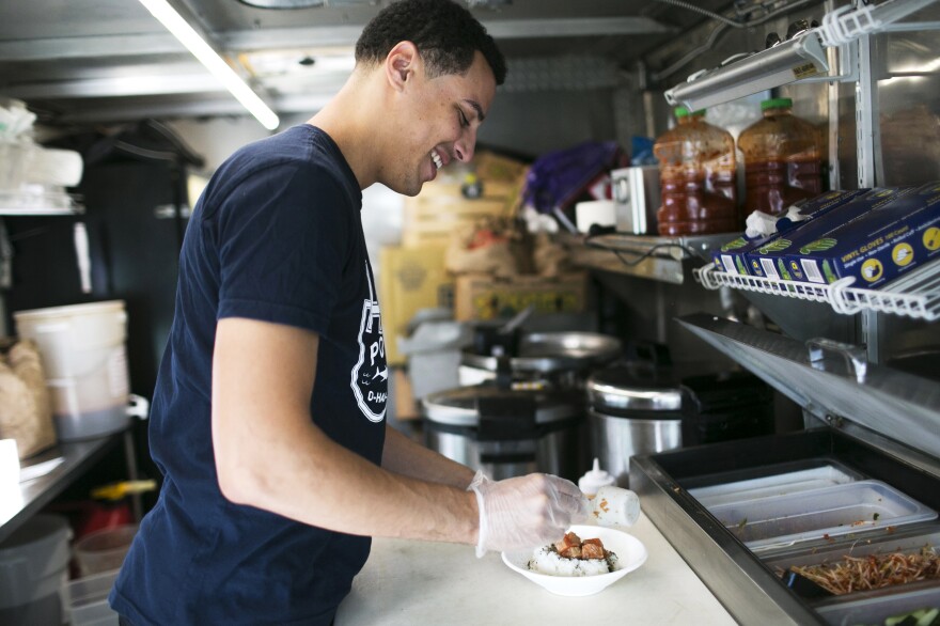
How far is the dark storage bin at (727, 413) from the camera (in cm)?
215.4
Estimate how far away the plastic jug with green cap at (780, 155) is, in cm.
209.2
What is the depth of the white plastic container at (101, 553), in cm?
344.3
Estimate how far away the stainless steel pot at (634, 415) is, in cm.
232.6
